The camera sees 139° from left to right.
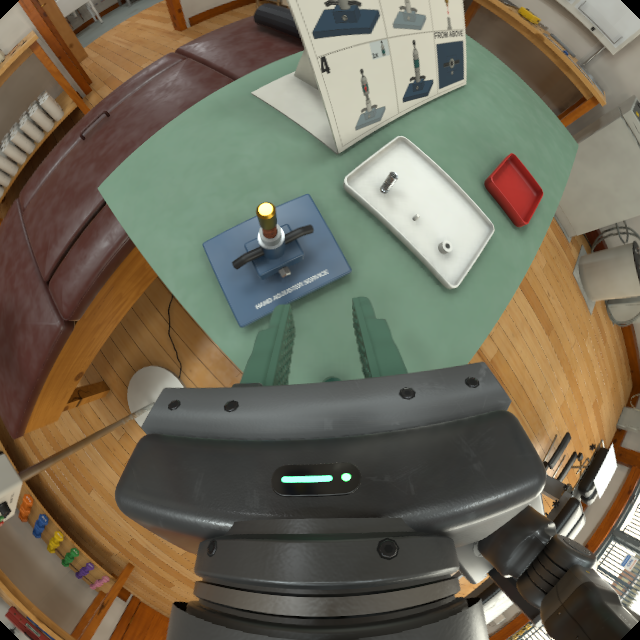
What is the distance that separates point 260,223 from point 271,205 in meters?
0.018

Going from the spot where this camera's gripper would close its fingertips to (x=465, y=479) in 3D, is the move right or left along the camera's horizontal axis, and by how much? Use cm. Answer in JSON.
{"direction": "right", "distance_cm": 2.9}

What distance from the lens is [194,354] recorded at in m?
1.044

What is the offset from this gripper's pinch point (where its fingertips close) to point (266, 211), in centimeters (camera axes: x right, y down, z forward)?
(-3.9, -7.1, 0.5)

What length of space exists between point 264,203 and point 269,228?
0.023 metres

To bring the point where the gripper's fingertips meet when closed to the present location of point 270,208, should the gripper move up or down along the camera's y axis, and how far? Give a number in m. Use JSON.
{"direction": "up", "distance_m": 0.073}

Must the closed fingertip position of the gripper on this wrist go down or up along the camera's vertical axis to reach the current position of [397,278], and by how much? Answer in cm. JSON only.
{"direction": "up", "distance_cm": 4.8}

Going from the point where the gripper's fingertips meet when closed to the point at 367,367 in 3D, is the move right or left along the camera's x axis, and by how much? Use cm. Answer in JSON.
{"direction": "right", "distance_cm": 1.8}

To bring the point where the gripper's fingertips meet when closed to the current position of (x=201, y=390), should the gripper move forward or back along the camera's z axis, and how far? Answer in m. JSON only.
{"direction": "back", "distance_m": 0.086}

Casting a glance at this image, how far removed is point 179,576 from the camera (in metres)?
0.944

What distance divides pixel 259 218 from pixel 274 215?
0.011 m

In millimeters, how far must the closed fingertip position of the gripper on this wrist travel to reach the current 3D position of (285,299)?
126

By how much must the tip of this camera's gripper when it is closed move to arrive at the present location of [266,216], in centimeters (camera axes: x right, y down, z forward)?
(-3.8, -6.7, 0.5)

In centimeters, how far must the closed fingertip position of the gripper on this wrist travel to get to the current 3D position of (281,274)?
12.0

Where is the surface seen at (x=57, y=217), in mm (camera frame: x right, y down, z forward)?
(-690, -269, 410)

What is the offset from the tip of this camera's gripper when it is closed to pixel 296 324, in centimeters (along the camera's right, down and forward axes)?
(-2.8, 0.8, 13.5)

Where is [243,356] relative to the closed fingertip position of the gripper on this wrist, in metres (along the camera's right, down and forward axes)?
(-0.089, 0.045, 0.127)

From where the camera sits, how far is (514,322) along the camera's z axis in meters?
1.225

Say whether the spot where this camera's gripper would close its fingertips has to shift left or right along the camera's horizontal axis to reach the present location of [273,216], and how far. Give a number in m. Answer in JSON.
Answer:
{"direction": "left", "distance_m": 0.034}

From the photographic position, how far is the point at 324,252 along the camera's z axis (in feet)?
0.948
